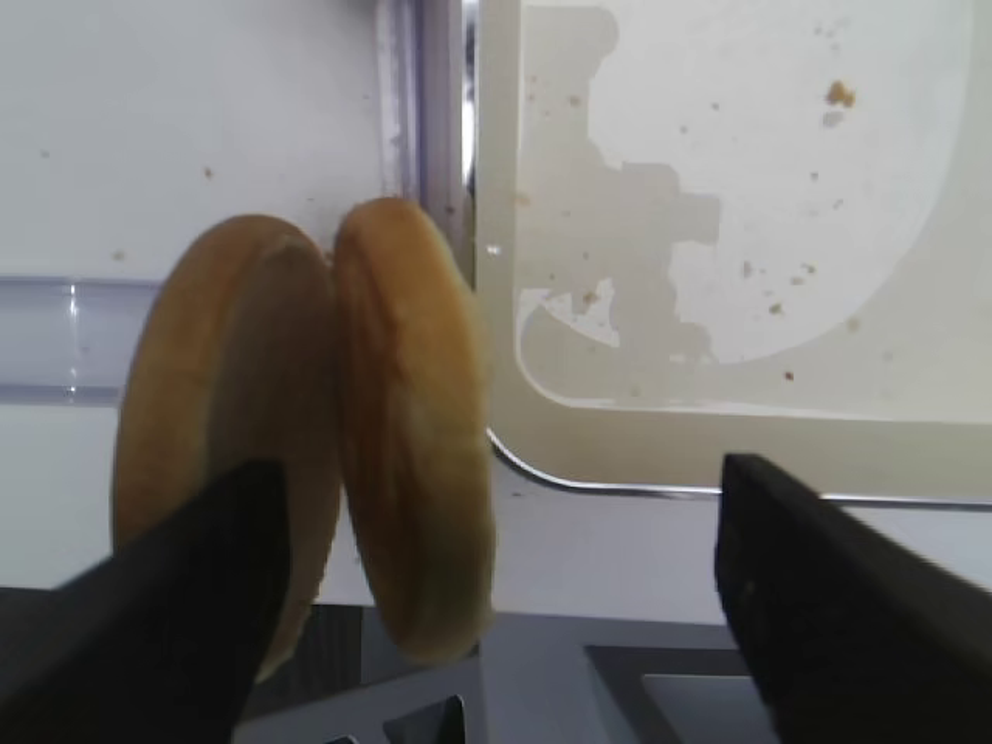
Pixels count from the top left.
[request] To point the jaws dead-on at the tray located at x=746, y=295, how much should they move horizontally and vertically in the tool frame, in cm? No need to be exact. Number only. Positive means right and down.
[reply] (+6, -1)
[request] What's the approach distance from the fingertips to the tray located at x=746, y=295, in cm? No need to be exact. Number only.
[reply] 8
